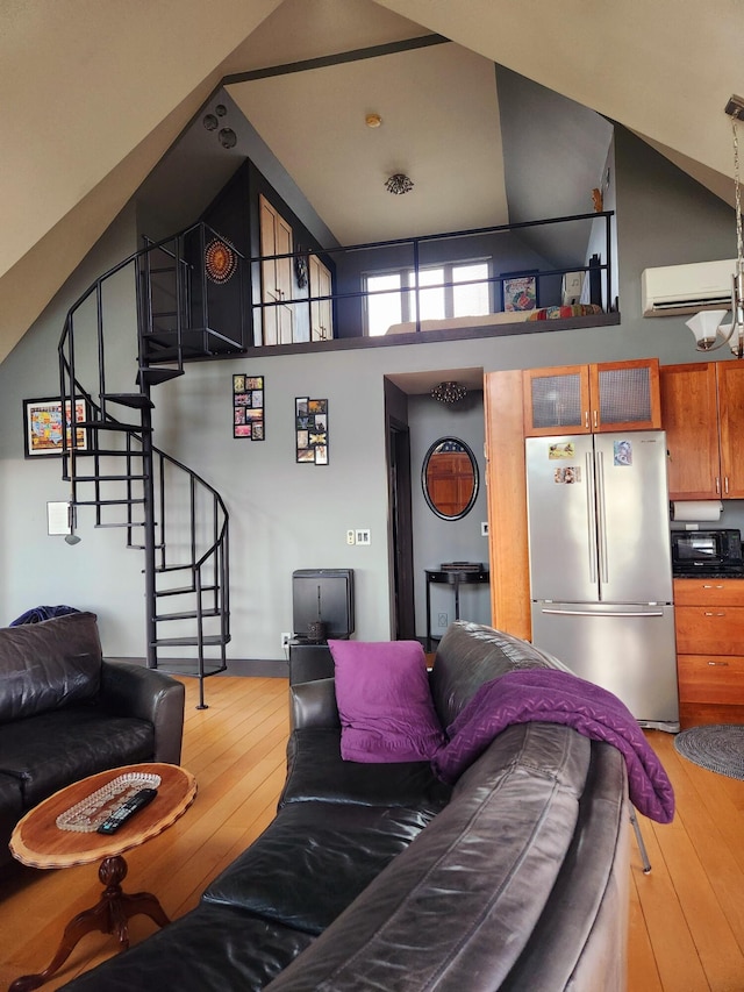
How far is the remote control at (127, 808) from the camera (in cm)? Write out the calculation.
Edges: (100, 834), (154, 788)
Physical size parallel to the image plane ≈ 21.7 cm
Size in the image = sqrt((154 - 100)^2 + (834 - 788)^2) = 71 px
Focal length ≈ 580 px
Depth = focal length * physical size / size in the image = 580 * 21.7 / 71 = 177.3 cm
